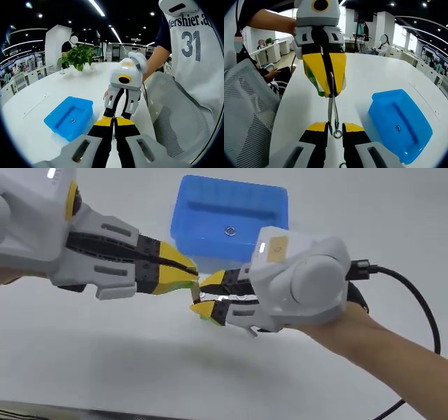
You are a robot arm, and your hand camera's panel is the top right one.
**Depth of pixel (273, 116) minus depth of the washer at pixel (338, 134) in inches?**
about 1.2 inches

**Please verify whether the lens is less than 100 inches from pixel (357, 33).**
yes

**Is it the case that pixel (386, 131) is closer to the camera than pixel (286, 63)?**
yes

**What distance is pixel (286, 48) from the camera at in inches?**
about 123.8 inches

**nearer the camera? pixel (340, 114) or pixel (393, 48)**
pixel (340, 114)

**Measure the straight-line distance from the washer at pixel (338, 134) to pixel (340, 114). [inches]**
about 2.0 inches

